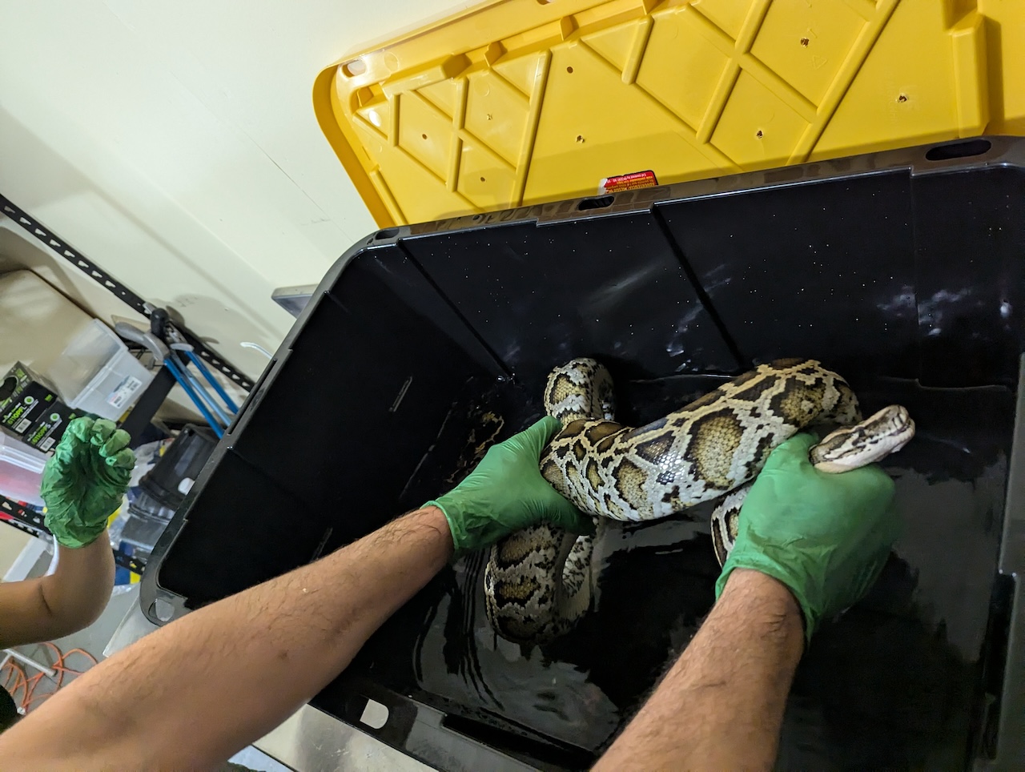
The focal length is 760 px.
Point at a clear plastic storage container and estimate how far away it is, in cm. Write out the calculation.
Location: (99, 373)
Edges: (68, 344), (134, 404)
Size in the image = sqrt((134 - 68)**2 + (404 - 344)**2) = 89 px
True size ~ 15.6 cm
Depth = focal length * true size / size in the image = 760 * 15.6 / 89 = 133.2 cm
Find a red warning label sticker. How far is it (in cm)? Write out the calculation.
Location: (628, 182)
Edges: (597, 186), (657, 179)
Size in the image = sqrt((657 - 597)**2 + (186 - 179)**2) = 60 px
True size ~ 6.5 cm
Depth = focal length * true size / size in the image = 760 * 6.5 / 60 = 82.3 cm
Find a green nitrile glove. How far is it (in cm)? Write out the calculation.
Location: (816, 530)
Edges: (773, 452), (855, 602)
Size in the image = sqrt((855 - 773)**2 + (602 - 452)**2) = 171 px
True size ~ 15.2 cm
Depth = focal length * true size / size in the image = 760 * 15.2 / 171 = 67.6 cm
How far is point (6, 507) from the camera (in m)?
1.192
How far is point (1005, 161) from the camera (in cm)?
59.7
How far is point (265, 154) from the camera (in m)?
0.981
